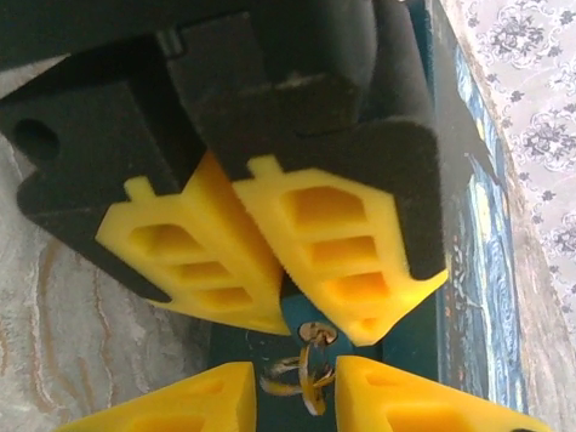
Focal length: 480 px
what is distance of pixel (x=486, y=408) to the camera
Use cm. 7.0 cm.
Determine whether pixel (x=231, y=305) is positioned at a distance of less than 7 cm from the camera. No.
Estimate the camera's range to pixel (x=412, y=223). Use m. 0.064 m.
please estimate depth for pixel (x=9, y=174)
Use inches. 5.5 in.
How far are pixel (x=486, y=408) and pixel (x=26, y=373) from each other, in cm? 12.3 cm.
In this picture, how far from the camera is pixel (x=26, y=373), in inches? 5.3 in.
